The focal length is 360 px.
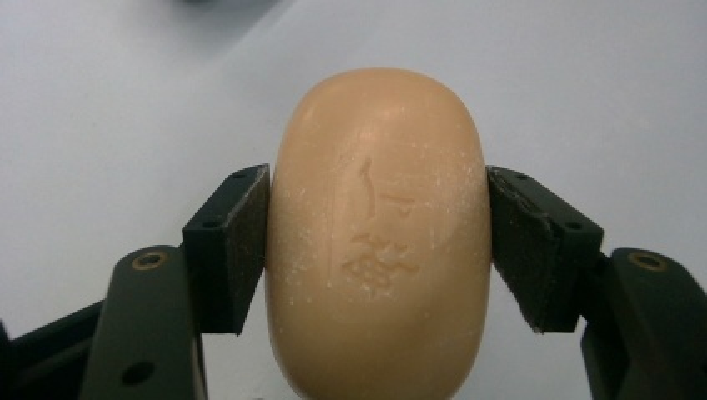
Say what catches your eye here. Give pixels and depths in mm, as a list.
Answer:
- tan soap bar (379, 232): 83 mm

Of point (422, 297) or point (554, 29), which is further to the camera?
point (554, 29)

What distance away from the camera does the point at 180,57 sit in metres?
0.23

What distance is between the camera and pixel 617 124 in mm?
201

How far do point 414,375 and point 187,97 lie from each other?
0.21m

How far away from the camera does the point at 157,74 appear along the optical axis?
0.743ft

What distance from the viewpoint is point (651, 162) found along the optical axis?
194 millimetres

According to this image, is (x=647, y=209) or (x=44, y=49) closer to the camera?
(x=647, y=209)

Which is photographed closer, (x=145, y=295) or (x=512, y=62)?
(x=145, y=295)

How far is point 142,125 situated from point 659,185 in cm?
29.3

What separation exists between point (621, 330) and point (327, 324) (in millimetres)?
55

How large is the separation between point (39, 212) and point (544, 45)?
31.2 centimetres

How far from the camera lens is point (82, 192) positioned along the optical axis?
0.680ft

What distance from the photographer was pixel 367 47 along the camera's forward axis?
0.22m

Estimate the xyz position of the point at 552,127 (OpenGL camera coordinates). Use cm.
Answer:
(11.2, 4.1, -20.3)

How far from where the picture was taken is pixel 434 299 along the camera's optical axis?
8.2cm

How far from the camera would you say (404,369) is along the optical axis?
3.18 inches

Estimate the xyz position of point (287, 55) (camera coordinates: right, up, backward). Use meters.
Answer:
(-0.041, 0.090, -0.225)
